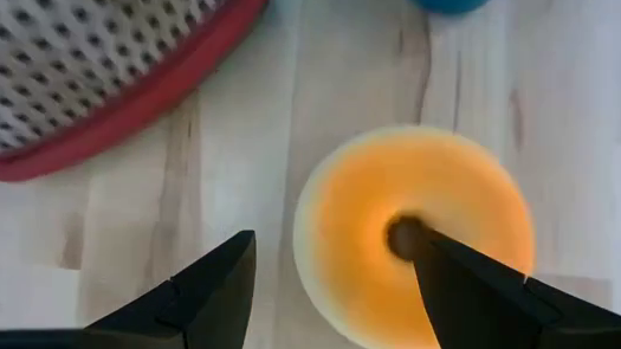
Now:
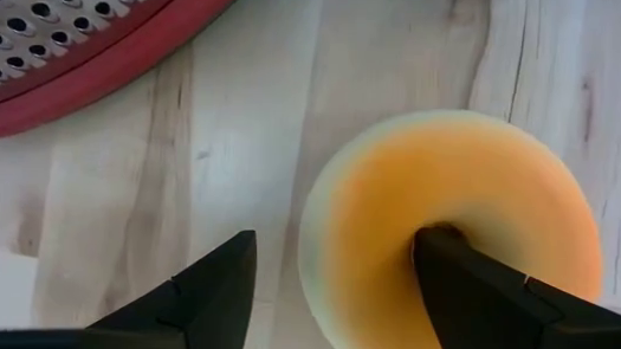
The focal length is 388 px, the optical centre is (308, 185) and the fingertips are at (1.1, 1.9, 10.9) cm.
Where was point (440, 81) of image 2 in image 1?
[396, 101]
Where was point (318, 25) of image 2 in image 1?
[296, 67]
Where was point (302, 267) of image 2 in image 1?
[299, 266]
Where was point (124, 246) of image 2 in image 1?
[150, 256]
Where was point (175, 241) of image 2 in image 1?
[191, 249]
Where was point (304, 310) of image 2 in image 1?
[306, 305]
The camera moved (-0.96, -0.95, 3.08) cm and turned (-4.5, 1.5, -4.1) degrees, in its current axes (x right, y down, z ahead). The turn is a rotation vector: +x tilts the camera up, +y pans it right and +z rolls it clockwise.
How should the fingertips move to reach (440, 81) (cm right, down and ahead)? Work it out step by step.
Match in image 1: (396, 101)
Lens distortion: small
Corrected for the turn = (396, 101) rotated by (4.5, -1.5, 4.1) degrees = (394, 75)
Disparity in x = 394 - 440 = -46 px
Pixels from centre = 394 - 308 = 86 px
Depth = (focal length × move right - pixels from centre × move ahead) / disparity = (388 × (-0.96) - 86 × 3.08) / (-46) = (-372.48 - 264.88) / (-46) = -637.36 / (-46) = 13.9 cm
Right of the camera = (x - centre x) × depth / focal length = (440 - 308) × 13.9 / 388 = 4.7 cm
Down from the camera = (y - centre y) × depth / focal length = (81 - 185) × 13.9 / 388 = -3.7 cm
From the fingertips = (right, down, depth) - fingertips = (4.7, -3.7, 13.9) - (1.1, 1.9, 10.9) = (3.6, -5.6, 3.0) cm
Is that point where the fingertips would close? no
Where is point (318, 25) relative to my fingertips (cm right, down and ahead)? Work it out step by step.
Match in image 1: (296, 67)
Lens distortion: small
Corrected for the turn = (296, 67) rotated by (4.5, -1.5, 4.1) degrees = (295, 32)
Disparity in x = 295 - 318 = -23 px
Pixels from centre = 295 - 308 = -13 px
Depth = (focal length × move right - pixels from centre × move ahead) / disparity = (388 × (-0.96) - (-13) × 3.08) / (-23) = (-372.48 - (-40.04)) / (-23) = -332.44 / (-23) = 14.5 cm
Right of the camera = (x - centre x) × depth / focal length = (318 - 308) × 14.5 / 388 = 0.4 cm
Down from the camera = (y - centre y) × depth / focal length = (25 - 185) × 14.5 / 388 = -6.0 cm
From the fingertips = (right, down, depth) - fingertips = (0.4, -6.0, 14.5) - (1.1, 1.9, 10.9) = (-0.7, -7.9, 3.6) cm
Is that point where the fingertips would close? no
